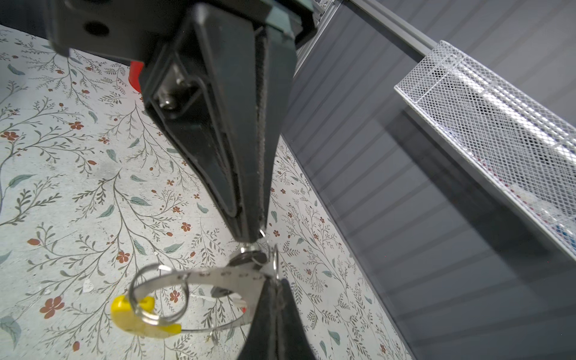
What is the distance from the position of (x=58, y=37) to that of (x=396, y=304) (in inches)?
28.36

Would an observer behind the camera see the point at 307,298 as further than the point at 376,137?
No

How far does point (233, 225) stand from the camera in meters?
0.094

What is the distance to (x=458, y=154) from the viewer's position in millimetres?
457

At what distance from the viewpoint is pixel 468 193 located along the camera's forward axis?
1.458 ft

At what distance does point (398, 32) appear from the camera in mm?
531

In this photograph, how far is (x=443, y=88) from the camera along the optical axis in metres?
0.393

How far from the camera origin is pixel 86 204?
0.294 meters

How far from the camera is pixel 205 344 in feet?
0.904

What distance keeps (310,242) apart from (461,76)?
0.450 m

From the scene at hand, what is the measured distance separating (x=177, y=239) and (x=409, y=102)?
1.716 feet

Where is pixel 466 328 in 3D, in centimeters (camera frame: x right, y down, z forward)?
(41.7, 31.4, 44.3)

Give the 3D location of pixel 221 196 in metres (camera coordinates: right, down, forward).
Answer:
(-0.026, 0.009, 0.093)

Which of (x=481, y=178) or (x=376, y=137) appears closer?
(x=481, y=178)

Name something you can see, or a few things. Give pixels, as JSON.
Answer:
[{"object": "keyring", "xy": [218, 276]}]

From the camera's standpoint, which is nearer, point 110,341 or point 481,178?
point 110,341

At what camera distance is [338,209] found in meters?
0.672

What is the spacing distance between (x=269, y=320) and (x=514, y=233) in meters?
0.575
